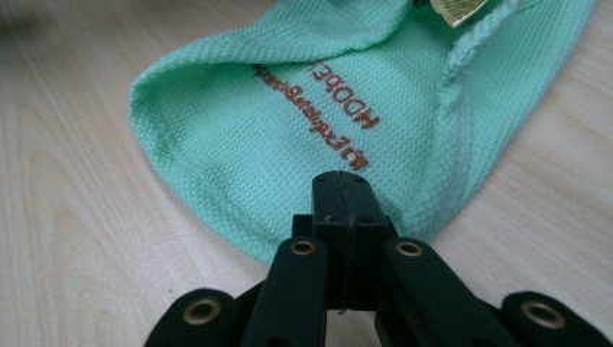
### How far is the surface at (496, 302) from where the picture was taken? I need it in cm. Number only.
9.5

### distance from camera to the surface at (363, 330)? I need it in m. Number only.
0.091

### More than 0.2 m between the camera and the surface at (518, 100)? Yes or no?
No.

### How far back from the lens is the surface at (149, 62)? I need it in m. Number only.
0.172

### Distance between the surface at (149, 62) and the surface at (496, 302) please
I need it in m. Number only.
0.191

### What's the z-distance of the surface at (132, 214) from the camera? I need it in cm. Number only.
13.0

